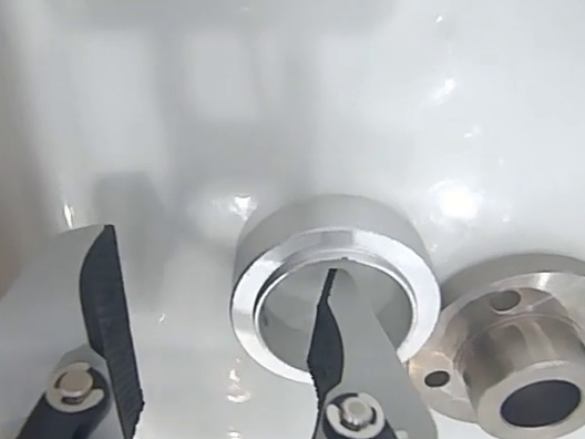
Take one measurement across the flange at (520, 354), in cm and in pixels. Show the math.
True size ≈ 4.7 cm
Edge pixels: (487, 432), (564, 256)
Size in the image = √((564 - 487)² + (432 - 256)²) = 192 px
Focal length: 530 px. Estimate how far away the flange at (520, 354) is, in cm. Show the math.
Distance = focal length · true size / size in the image = 530 · 4.7 / 192 = 13.0 cm
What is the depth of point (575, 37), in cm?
9.7
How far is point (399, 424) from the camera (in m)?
0.086
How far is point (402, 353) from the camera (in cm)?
13.1
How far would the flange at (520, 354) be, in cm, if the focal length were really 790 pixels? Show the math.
Distance = focal length · true size / size in the image = 790 · 4.7 / 192 = 19.3 cm
